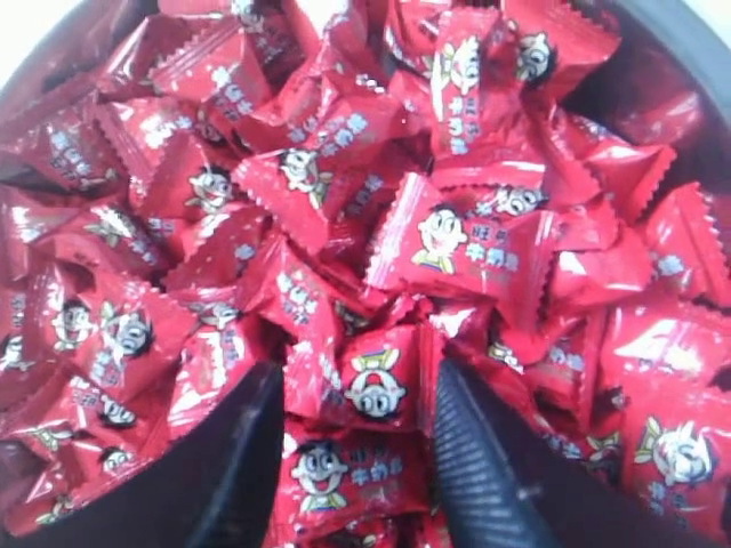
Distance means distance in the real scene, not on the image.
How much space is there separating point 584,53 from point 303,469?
0.12 m

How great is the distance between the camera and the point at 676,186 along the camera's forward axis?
0.449ft

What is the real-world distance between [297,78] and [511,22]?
5.7 centimetres

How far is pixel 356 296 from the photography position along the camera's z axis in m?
0.14

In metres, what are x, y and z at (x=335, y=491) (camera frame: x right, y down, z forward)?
(-0.007, 0.057, 0.133)

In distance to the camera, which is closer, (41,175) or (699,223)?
(699,223)

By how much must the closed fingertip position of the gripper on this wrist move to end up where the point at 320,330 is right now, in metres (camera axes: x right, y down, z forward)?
(-0.010, -0.012, 0.017)

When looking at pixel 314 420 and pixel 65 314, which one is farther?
pixel 65 314

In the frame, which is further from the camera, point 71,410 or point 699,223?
point 71,410

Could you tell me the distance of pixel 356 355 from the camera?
13.5cm

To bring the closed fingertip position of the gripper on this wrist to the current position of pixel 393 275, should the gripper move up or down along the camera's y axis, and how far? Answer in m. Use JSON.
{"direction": "up", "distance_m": 0.026}

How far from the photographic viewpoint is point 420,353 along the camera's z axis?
0.450 ft

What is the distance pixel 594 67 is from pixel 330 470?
114mm

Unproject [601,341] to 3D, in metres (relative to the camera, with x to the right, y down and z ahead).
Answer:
(0.059, 0.023, 0.141)

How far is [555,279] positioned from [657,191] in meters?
0.03

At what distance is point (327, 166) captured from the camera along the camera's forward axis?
0.454ft

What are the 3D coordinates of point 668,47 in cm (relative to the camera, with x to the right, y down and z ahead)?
(6.5, -4.4, 12.2)

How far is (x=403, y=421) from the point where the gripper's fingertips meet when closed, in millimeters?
19

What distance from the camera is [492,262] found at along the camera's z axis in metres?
0.13

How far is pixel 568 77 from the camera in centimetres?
13.8

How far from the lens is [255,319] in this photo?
149 millimetres

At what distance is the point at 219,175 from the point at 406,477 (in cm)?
9.3

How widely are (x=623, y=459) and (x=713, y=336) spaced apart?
35mm

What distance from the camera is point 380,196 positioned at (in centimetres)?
15.4

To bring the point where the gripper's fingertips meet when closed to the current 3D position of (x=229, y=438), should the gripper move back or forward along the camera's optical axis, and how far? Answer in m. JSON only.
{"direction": "back", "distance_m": 0.037}
